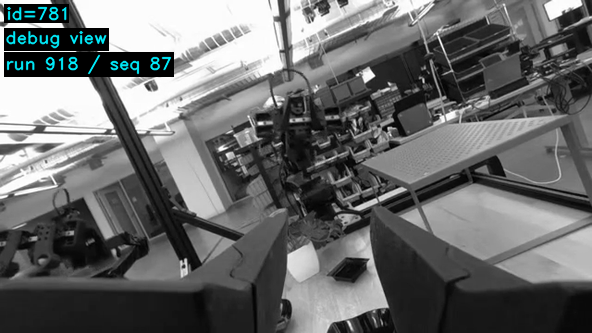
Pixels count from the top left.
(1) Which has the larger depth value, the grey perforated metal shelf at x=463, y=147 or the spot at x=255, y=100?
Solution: spot at x=255, y=100
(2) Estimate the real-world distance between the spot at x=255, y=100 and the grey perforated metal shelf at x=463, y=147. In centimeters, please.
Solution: 484
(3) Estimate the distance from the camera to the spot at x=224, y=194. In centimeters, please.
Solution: 507
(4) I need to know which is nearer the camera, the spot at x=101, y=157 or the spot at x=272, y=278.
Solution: spot at x=272, y=278
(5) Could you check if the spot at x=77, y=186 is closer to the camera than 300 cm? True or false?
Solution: False.
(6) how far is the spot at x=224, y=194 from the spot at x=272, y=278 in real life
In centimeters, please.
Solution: 517
